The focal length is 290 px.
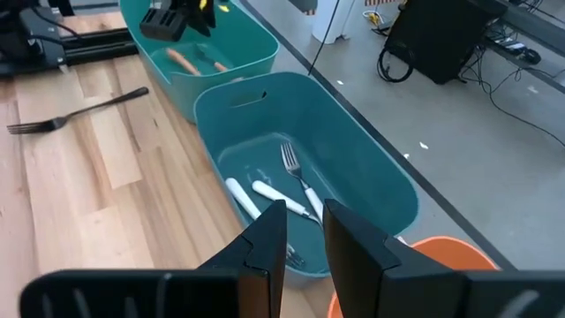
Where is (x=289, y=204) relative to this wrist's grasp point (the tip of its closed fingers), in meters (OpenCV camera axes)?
(0.003, 0.045, 0.307)

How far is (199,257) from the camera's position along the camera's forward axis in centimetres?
36.1

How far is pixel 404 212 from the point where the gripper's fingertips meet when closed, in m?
0.257

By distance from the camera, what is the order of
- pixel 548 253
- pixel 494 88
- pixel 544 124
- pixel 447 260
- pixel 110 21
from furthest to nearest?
1. pixel 494 88
2. pixel 544 124
3. pixel 548 253
4. pixel 110 21
5. pixel 447 260

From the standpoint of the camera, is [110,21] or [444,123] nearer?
[110,21]

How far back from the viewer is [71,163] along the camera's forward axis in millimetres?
413

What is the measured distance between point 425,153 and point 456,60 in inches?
33.24

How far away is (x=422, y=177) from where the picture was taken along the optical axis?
1.642 meters

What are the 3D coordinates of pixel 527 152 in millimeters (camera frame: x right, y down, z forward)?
(1673, -56, 1915)

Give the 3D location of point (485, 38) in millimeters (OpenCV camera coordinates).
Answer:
(1549, -923, 2140)

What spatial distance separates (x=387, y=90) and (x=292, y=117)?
1855 millimetres

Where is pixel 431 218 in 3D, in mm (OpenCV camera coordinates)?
(785, 301, 1479)

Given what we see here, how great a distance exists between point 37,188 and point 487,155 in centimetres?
222.0

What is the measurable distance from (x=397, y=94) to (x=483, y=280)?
7.435 ft

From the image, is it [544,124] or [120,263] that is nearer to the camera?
[120,263]

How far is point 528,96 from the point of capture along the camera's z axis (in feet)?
7.647

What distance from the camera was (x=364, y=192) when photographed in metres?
0.395

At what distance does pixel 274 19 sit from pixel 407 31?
3.640 ft

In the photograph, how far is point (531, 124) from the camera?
6.914 ft

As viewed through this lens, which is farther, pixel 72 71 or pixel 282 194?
pixel 72 71

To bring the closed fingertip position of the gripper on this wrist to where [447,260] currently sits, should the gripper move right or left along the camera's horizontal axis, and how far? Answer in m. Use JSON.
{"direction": "right", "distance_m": 0.166}

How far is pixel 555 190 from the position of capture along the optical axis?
1738mm

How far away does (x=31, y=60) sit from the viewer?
0.499 metres

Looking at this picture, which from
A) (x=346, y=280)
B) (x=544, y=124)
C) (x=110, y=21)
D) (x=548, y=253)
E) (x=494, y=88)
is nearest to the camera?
(x=346, y=280)

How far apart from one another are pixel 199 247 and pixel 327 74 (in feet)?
6.431

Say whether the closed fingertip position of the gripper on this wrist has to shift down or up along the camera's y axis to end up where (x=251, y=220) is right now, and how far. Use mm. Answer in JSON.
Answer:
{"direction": "down", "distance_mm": 65}

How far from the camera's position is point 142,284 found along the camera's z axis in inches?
1.31
